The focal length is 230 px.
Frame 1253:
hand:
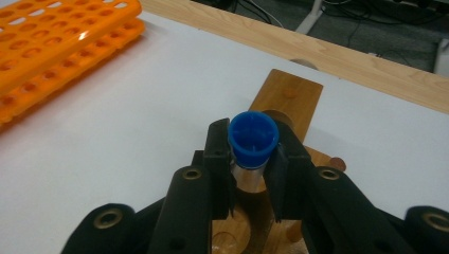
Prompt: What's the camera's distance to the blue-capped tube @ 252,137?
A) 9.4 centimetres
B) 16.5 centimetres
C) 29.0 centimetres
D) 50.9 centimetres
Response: A)

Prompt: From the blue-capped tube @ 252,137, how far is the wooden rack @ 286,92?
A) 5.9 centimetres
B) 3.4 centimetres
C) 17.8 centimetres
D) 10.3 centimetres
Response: A)

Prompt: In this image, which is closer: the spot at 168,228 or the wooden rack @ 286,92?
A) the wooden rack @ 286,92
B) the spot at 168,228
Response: B)

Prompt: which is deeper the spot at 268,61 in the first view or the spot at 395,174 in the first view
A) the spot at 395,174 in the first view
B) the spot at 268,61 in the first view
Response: B)

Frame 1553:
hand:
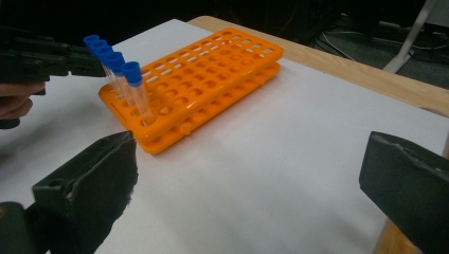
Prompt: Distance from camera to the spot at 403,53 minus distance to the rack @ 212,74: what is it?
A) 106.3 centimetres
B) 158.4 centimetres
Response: A)

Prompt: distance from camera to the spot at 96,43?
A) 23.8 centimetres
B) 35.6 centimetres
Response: A)

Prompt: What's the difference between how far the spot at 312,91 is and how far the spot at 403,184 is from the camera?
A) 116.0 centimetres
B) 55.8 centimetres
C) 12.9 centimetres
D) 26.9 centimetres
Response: D)

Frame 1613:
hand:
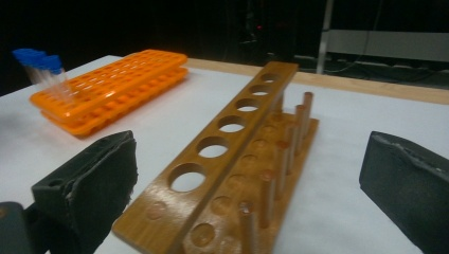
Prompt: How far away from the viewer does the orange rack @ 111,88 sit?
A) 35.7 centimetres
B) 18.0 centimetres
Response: A)

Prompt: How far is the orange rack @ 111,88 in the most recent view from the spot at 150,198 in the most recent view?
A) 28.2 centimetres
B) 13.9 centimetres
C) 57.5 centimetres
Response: A)

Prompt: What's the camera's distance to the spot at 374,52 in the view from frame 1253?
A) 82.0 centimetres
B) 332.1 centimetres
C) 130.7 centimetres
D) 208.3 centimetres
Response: C)

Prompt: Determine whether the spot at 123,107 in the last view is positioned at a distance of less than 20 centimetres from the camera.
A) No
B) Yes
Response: A)

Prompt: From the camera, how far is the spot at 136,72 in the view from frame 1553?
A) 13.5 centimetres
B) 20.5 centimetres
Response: B)

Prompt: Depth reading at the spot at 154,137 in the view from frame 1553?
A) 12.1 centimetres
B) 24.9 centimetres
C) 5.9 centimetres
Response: B)

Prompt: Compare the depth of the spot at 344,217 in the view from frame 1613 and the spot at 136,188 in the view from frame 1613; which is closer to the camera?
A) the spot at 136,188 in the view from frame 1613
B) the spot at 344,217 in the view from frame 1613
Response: B)

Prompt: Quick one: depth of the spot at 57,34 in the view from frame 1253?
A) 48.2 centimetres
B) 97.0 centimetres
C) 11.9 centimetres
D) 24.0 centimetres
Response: D)

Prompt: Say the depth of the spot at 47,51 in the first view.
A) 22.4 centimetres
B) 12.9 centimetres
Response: A)

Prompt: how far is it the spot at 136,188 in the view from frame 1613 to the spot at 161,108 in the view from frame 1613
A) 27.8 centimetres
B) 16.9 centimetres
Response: B)

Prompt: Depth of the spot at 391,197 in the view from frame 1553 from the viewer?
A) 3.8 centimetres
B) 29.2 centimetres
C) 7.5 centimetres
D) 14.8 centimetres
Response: C)

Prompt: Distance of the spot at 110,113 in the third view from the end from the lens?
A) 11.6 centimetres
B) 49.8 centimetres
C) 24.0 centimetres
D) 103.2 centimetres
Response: C)

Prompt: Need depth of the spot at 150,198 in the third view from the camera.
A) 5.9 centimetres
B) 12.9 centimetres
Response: B)

